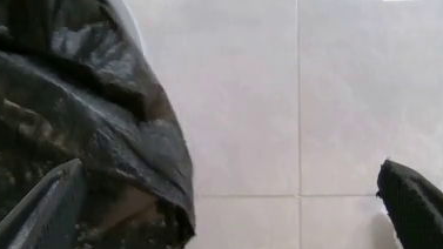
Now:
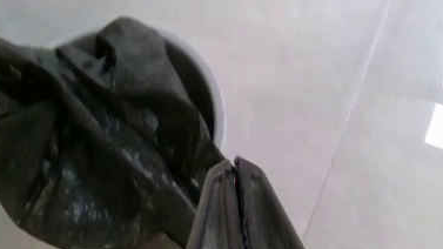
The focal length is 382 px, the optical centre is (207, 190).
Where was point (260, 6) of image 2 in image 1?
out of view
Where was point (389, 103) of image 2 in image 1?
out of view
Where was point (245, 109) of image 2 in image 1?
[175, 22]
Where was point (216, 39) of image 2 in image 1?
out of view
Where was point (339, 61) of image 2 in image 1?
out of view
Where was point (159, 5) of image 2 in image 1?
out of view
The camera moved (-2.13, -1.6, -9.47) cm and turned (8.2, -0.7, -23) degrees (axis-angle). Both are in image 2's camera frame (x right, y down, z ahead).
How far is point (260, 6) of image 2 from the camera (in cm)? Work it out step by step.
Match in image 1: out of view, so can't triangulate
Depth by eye ≈ 67.6 cm
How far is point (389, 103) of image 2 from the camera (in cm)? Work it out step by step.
Match in image 1: out of view, so can't triangulate
Depth by eye ≈ 59.8 cm
